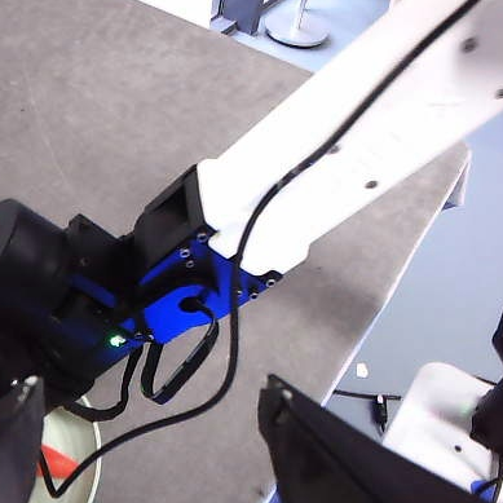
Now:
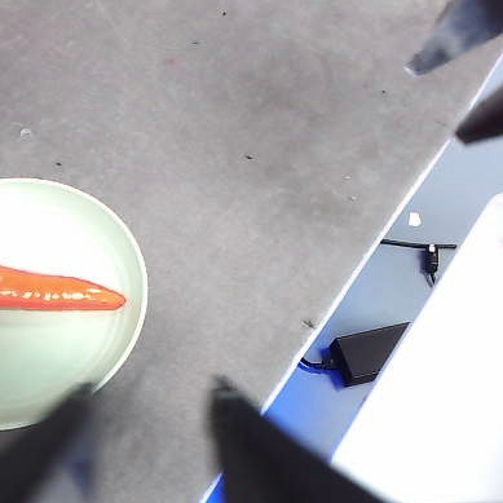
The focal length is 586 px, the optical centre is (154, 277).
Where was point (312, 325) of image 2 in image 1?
[262, 493]
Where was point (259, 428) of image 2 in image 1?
on the gripper
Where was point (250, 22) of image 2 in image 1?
hidden
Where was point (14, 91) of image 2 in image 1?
out of view
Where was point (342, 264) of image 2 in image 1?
hidden
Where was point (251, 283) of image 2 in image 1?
[202, 450]
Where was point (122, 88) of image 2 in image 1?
hidden
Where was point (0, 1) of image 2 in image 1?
out of view
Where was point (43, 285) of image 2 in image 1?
out of view
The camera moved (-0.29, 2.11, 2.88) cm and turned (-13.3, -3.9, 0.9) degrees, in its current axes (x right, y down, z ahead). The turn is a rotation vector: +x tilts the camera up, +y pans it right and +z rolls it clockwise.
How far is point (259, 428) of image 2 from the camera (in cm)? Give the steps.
Match in image 1: it moves with the camera, so can't triangulate
Depth by eye ≈ 10.3 cm
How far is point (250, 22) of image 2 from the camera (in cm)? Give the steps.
Match in image 1: hidden, so can't triangulate
Depth by eye ≈ 58.4 cm
